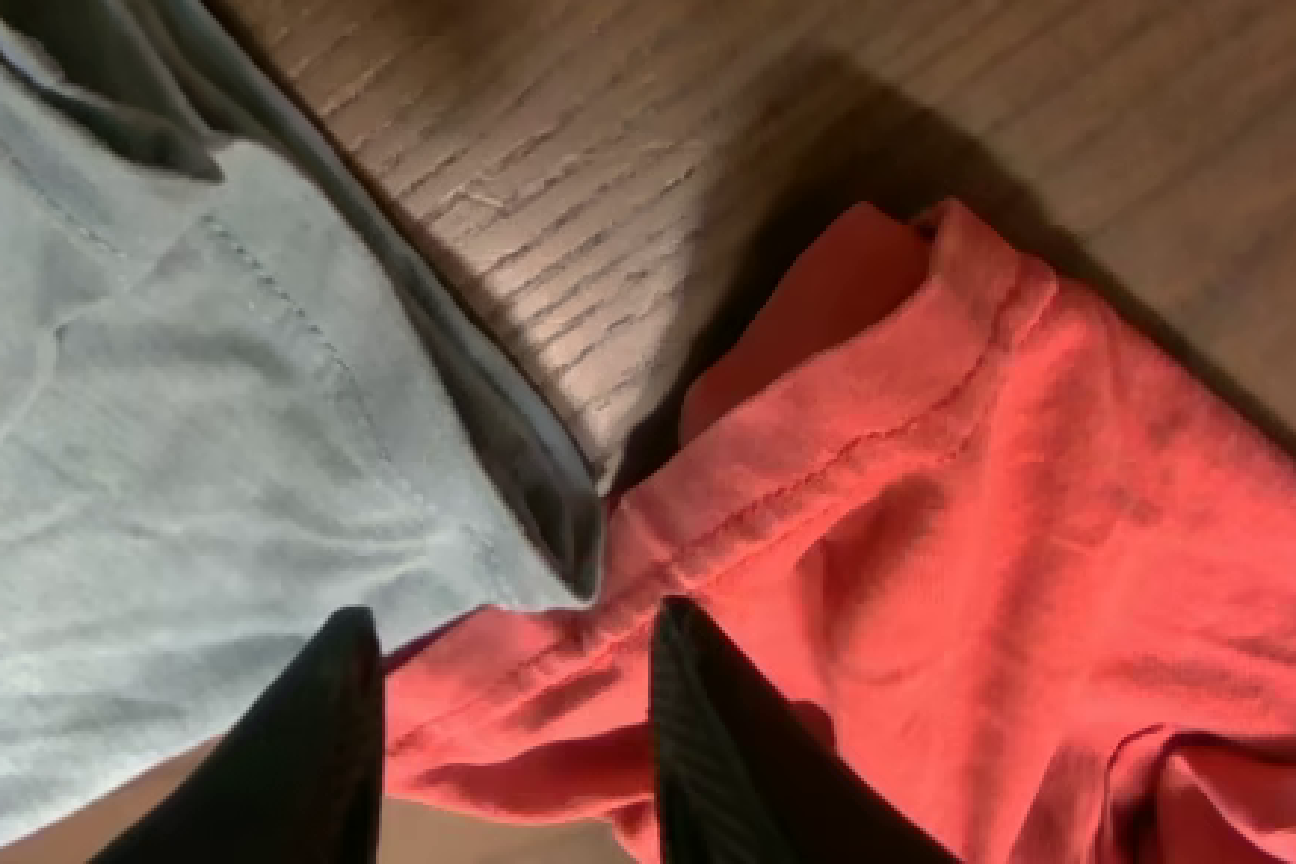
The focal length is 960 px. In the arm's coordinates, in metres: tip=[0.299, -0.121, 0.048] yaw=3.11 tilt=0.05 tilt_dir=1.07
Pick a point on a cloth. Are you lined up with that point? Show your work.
Cloth: at (28, 418)
Where the gripper would land: (520, 366)
Offset right in the image ~ -0.083 m
Offset up in the image ~ -0.014 m
Image right, in the arm's axes = (cos(yaw), sin(yaw)) = (cos(3.11), sin(3.11)) = (-1.000, 0.032)
Image up, in the arm's axes = (-sin(yaw), cos(yaw)) = (-0.032, -1.000)
Move = offset right * image right + offset up * image up = -0.083 * (-1.000, 0.032) + (-0.014) * (-0.032, -1.000) = (0.083, 0.011) m
Target = tip + move = (0.299, -0.121) + (0.083, 0.011) = (0.382, -0.110) m
Distance to move = sqrt(0.083**2 + 0.011**2) = 0.084 m
Lined up (within 0.02 m)? 0.084 >= 0.02, so no
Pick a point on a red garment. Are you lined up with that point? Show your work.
Red garment: at (1105, 640)
Where the gripper would land: (520, 366)
Offset right in the image ~ 0.095 m
Offset up in the image ~ -0.041 m
Image right, in the arm's axes = (cos(yaw), sin(yaw)) = (cos(3.11), sin(3.11)) = (-1.000, 0.032)
Image up, in the arm's axes = (-sin(yaw), cos(yaw)) = (-0.032, -1.000)
Move = offset right * image right + offset up * image up = 0.095 * (-1.000, 0.032) + (-0.041) * (-0.032, -1.000) = (-0.094, 0.044) m
Target = tip + move = (0.299, -0.121) + (-0.094, 0.044) = (0.205, -0.077) m
Distance to move = sqrt((-0.094)**2 + 0.044**2) = 0.104 m
Lined up (within 0.02 m)? 0.104 >= 0.02, so no
